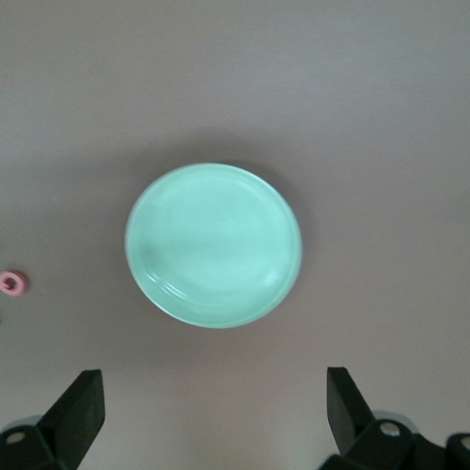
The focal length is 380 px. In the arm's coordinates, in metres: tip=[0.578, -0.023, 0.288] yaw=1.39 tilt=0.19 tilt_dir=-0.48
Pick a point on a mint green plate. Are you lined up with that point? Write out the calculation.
Mint green plate: at (212, 237)
Going straight down, the gripper lands at: (242, 214)
Gap right in the image ~ -0.035 m
Gap up in the image ~ -0.029 m
Image right, in the arm's axes = (cos(yaw), sin(yaw)) = (cos(1.39), sin(1.39)) = (0.180, 0.984)
Image up, in the arm's axes = (-sin(yaw), cos(yaw)) = (-0.984, 0.180)
Move = gap right * image right + gap up * image up = -0.035 * (0.180, 0.984) + (-0.029) * (-0.984, 0.180) = (0.022, -0.040) m
Target = tip + move = (0.578, -0.023) + (0.022, -0.040) = (0.600, -0.063) m
Length of the move = sqrt(0.022**2 + (-0.040)**2) = 0.046 m
Lined up (within 0.02 m)? 0.046 >= 0.02, so no
